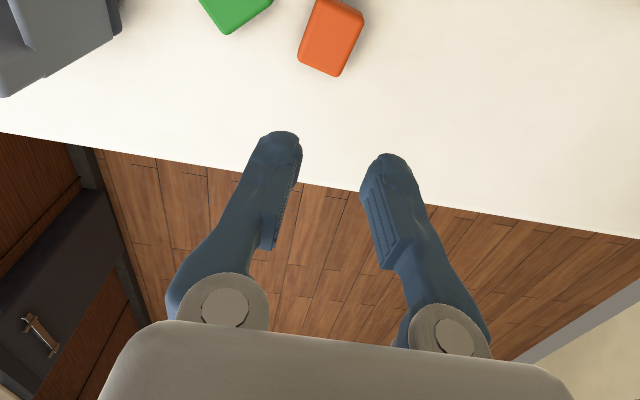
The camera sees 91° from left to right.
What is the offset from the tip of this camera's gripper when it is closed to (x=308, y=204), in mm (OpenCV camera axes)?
(-66, 36, 1567)

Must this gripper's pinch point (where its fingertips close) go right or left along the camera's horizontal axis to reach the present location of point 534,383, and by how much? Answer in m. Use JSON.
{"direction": "right", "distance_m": 0.030}

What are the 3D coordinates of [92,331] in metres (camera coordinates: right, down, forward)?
(-1.344, 0.777, 1.868)

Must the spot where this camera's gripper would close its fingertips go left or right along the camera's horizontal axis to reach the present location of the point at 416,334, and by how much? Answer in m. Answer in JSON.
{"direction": "right", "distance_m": 0.016}

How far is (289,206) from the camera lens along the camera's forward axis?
5.585 feet

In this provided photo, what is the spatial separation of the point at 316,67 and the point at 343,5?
4.8cm

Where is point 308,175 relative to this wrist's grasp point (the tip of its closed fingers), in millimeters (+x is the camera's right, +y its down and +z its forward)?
(-18, -16, 247)

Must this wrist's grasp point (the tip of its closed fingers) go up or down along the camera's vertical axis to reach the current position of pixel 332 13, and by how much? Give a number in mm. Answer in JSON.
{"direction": "up", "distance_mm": 126}

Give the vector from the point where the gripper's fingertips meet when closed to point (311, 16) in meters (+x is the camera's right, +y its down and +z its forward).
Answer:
(-0.011, -0.126, 0.116)

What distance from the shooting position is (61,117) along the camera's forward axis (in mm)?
326

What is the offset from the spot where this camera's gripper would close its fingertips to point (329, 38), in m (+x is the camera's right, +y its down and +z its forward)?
(0.003, -0.113, 0.123)

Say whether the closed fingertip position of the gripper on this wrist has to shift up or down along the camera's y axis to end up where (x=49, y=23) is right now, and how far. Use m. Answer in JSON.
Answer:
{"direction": "up", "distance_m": 0.090}

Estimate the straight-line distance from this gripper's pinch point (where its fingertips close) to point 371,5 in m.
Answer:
0.197

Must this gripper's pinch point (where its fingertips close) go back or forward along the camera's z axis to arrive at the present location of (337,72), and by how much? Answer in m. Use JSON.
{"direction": "forward", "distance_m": 0.141}

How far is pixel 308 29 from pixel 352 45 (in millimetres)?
36

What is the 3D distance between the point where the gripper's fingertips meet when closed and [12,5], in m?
0.188

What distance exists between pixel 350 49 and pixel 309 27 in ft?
0.118

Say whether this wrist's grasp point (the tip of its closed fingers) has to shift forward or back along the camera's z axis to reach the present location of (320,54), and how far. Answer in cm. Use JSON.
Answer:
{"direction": "forward", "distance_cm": 13.2}

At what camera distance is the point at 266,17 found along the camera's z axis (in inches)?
10.24

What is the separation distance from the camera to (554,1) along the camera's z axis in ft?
0.815
